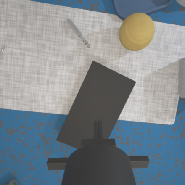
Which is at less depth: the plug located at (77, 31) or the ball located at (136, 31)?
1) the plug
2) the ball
2) the ball
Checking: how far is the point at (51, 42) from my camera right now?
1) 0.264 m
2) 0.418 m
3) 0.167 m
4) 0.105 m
1) 0.264 m
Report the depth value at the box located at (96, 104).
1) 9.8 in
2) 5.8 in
1) 9.8 in
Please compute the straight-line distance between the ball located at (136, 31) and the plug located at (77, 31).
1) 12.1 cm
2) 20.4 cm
1) 12.1 cm
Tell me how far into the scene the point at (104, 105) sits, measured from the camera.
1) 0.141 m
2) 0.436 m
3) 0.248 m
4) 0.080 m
3) 0.248 m
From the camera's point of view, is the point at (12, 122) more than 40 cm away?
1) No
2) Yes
1) No
